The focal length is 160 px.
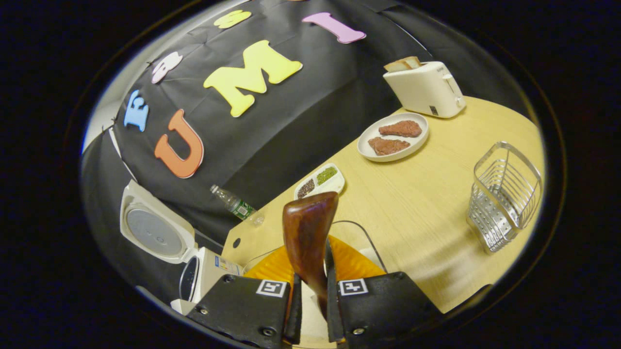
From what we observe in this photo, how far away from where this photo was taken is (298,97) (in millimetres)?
519

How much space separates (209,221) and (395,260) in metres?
0.849

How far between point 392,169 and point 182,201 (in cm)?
92.6

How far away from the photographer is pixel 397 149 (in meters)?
0.310

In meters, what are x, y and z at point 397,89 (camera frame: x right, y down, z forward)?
(0.260, -0.305, 0.350)

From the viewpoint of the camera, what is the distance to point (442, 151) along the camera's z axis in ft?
0.743

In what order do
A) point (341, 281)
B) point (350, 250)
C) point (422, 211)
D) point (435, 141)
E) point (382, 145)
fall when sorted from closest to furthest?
point (341, 281) < point (350, 250) < point (422, 211) < point (435, 141) < point (382, 145)

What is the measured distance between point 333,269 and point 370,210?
8.02 inches

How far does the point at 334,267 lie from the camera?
0.294 ft

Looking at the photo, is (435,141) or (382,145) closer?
(435,141)

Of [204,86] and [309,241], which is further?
[204,86]

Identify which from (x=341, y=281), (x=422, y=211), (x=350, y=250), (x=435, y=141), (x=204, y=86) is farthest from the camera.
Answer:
(x=204, y=86)

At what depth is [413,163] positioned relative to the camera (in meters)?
0.271

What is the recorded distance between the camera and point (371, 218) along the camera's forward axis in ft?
0.832

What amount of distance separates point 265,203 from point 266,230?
26.0 centimetres

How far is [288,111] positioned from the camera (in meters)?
0.541

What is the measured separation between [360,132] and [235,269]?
0.669 metres

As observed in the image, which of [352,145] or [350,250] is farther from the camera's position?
[352,145]

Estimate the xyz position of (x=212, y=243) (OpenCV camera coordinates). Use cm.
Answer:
(-56.7, 42.5, 67.5)

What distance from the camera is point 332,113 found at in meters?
0.552

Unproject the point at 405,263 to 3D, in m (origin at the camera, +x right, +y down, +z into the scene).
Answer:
(0.123, 0.129, 0.148)

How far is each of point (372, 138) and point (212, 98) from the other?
65.5 cm

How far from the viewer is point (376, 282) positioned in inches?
2.40
